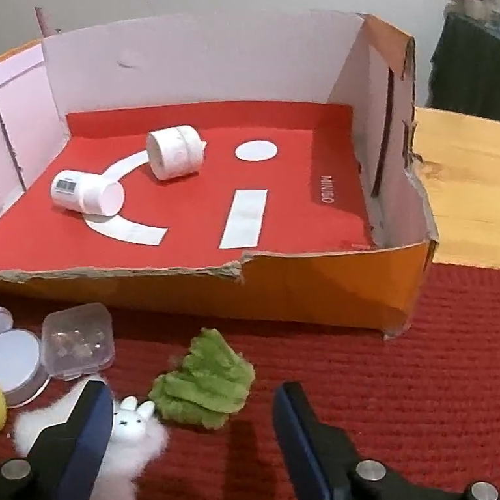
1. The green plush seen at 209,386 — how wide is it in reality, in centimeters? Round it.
The green plush seen at 209,386 is approximately 4 cm in width.
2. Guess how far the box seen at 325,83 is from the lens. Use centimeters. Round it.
The distance between the lens and the box seen at 325,83 is 27 cm.
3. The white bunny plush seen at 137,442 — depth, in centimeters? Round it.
The camera is separated from the white bunny plush seen at 137,442 by 14 cm.
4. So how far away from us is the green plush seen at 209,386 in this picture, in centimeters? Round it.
Along the camera's viewing axis, the green plush seen at 209,386 is 14 cm out.
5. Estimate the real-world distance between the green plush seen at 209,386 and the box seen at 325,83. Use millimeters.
The actual distance between the green plush seen at 209,386 and the box seen at 325,83 is close to 256 mm.
